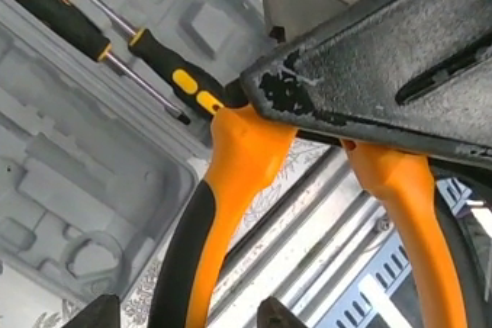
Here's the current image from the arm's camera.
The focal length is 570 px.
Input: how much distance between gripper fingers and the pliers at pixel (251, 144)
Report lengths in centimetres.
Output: Something like 4.5cm.
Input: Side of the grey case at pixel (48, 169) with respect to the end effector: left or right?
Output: left
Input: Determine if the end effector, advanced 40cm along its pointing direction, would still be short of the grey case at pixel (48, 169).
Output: nope
